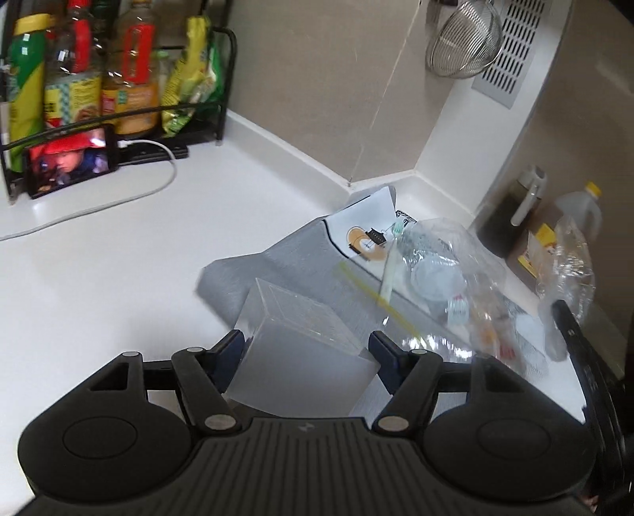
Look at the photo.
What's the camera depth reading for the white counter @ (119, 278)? 254 mm from the camera.
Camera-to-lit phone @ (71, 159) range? It's 310 mm away.
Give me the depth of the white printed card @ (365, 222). I'd say 415 mm.
